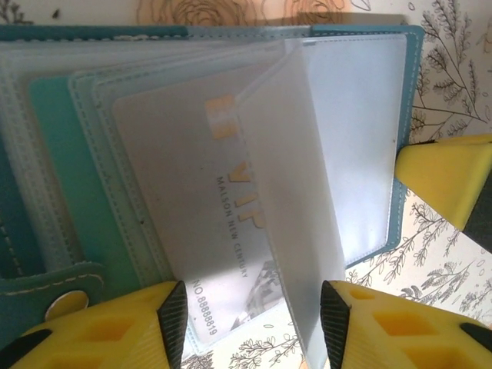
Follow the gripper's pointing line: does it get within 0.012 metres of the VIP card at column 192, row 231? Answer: No
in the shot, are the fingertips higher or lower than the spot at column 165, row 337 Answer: Higher
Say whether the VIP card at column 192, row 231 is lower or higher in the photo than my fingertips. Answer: Higher
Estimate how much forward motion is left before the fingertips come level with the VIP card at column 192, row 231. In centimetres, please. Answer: 1.0 centimetres
